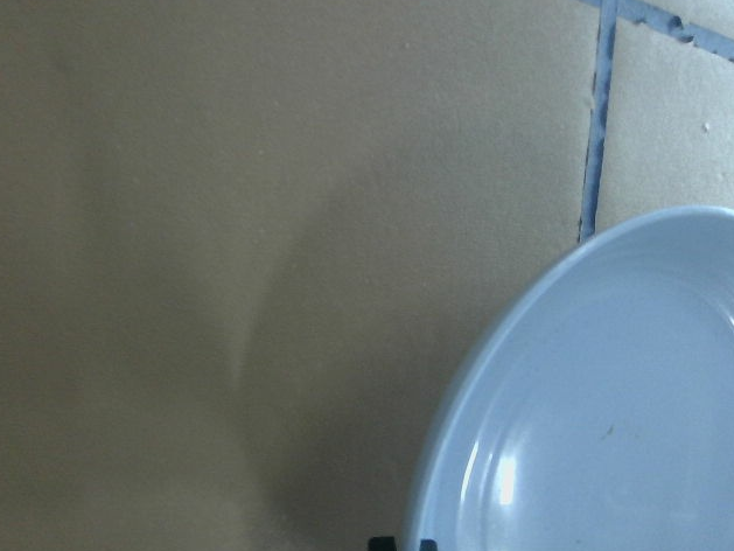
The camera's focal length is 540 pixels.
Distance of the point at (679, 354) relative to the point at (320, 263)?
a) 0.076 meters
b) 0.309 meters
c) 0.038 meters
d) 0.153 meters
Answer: d)
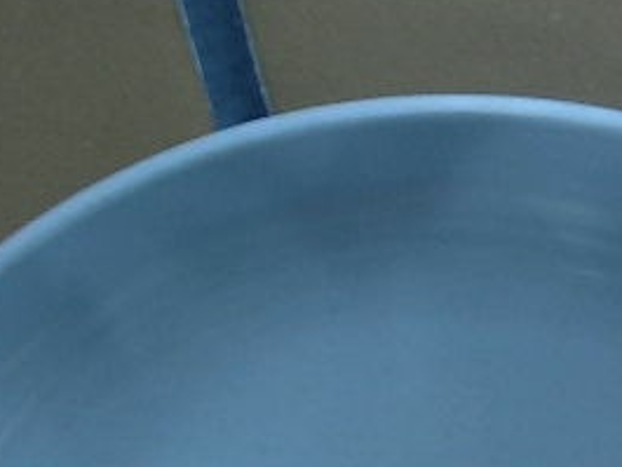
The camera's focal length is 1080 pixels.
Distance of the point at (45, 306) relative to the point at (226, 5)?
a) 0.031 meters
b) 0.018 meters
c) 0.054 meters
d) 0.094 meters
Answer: c)
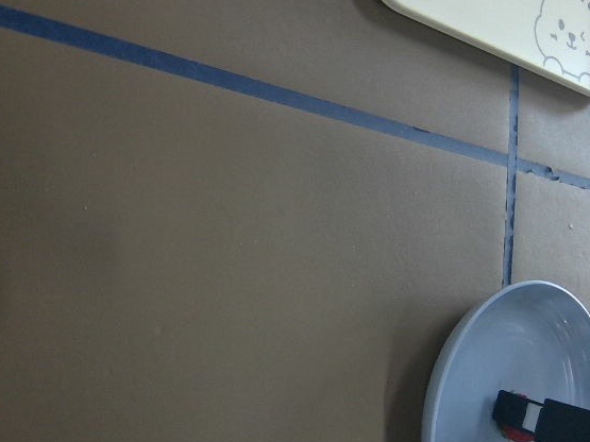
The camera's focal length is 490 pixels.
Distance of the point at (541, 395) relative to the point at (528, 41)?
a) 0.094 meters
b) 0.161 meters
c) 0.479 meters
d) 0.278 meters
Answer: d)
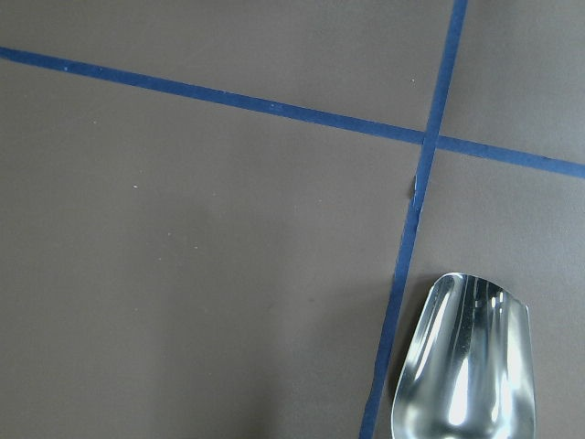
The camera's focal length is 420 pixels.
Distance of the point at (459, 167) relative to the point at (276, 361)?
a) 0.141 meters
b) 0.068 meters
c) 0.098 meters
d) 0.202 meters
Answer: d)
